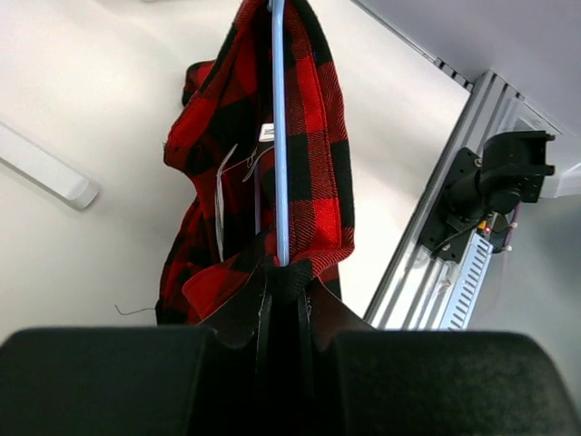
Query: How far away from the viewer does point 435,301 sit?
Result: 0.486 m, roughly.
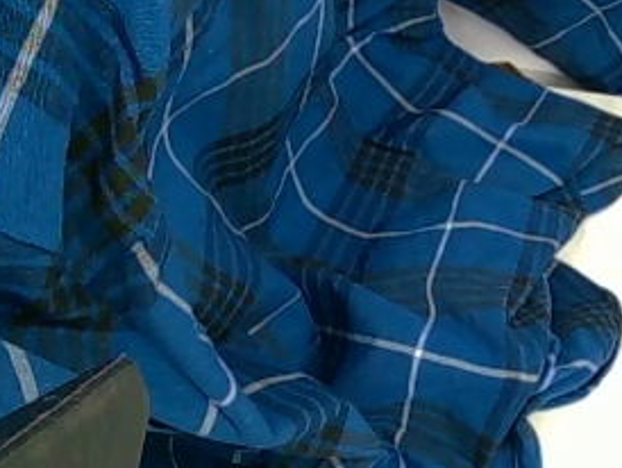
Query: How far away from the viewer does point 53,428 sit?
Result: 0.115 m, roughly.
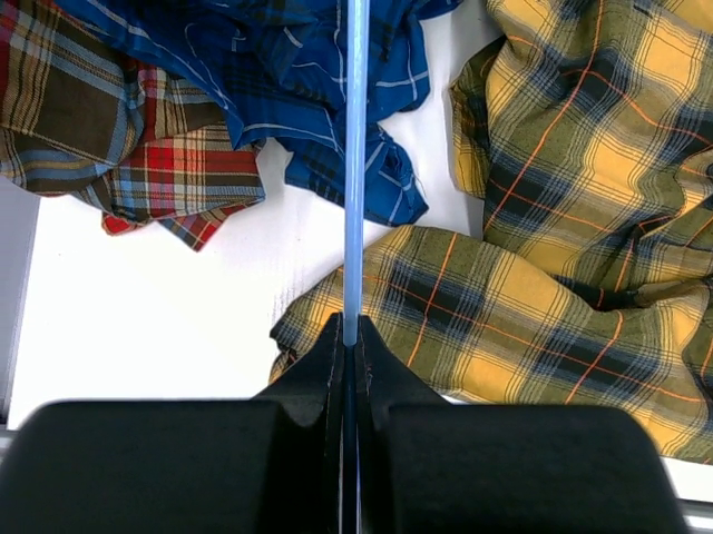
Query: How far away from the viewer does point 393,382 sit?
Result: 0.087 m, roughly.
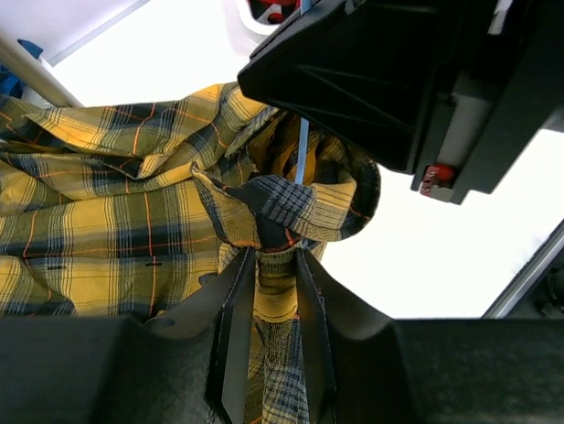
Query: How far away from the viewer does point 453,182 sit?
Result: 0.109 m, roughly.
